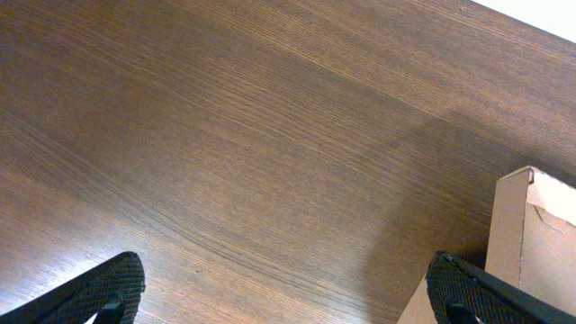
Depth-wise, along the approach, the box at (531,257) lies in front of the fingers by 14.5 centimeters.
Measured left/right from the fingertips, the box at (531,257) sits 24.0 centimeters right.
